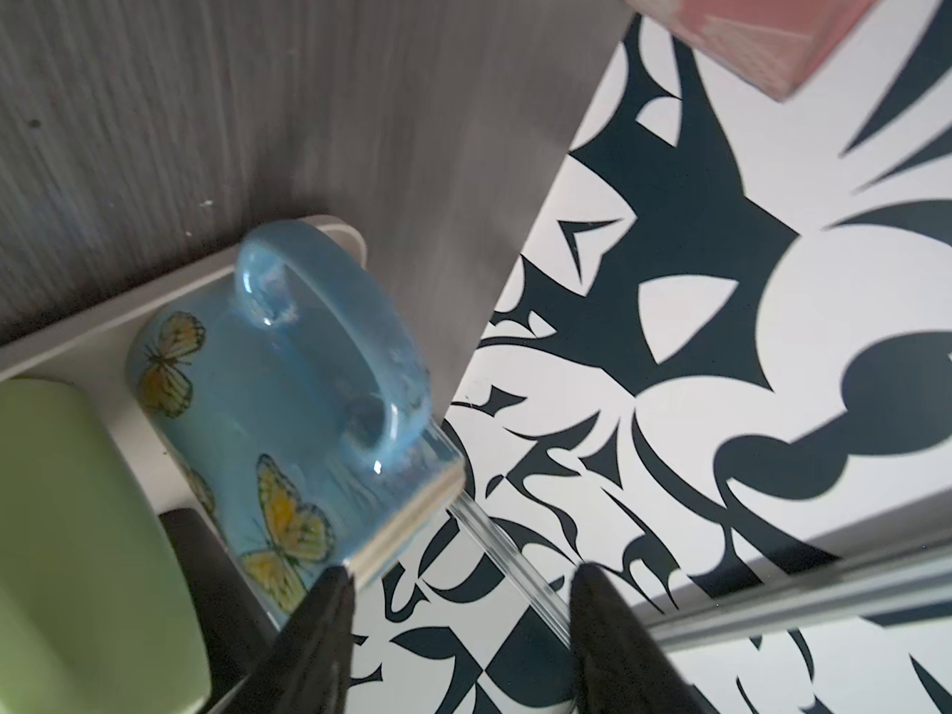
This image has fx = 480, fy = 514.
Query: To centre the blue butterfly mug at (276,371) by trimming the frame, which side should I trim, right or left?
Result: Right.
Query: Seen through the front of a slide of this image, which side holds the blue handle at (290,244), right or left?
Result: Left.
Query: Gust hitting the blue handle at (290,244) on its outward-facing side: would it move right or left in the photo?
Result: Right.
